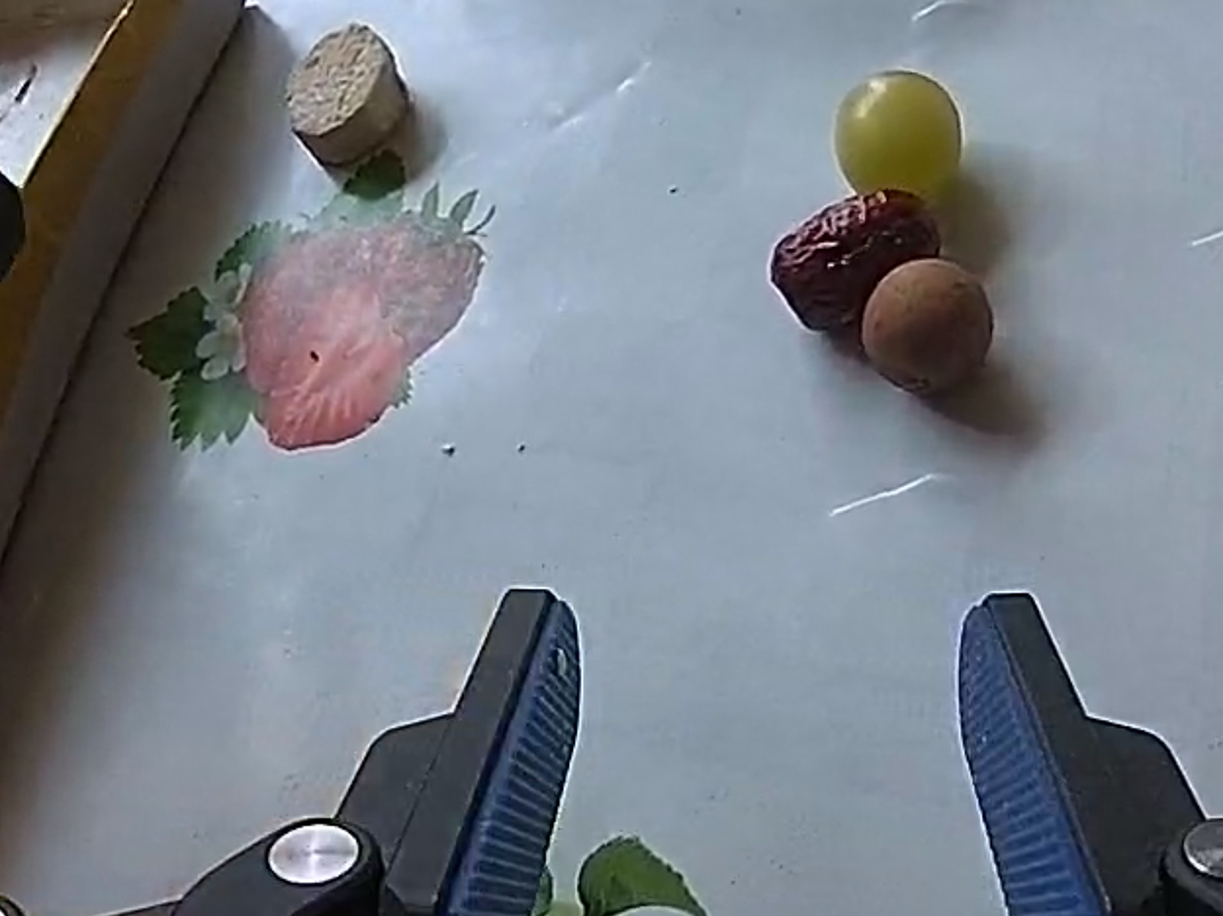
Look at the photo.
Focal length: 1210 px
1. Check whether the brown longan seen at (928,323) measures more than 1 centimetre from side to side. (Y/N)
Y
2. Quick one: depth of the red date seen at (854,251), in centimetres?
20 centimetres
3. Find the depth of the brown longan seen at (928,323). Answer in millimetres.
192 millimetres
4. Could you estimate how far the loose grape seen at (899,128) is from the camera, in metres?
0.22 metres
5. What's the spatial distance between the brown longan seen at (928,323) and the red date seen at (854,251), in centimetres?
2 centimetres
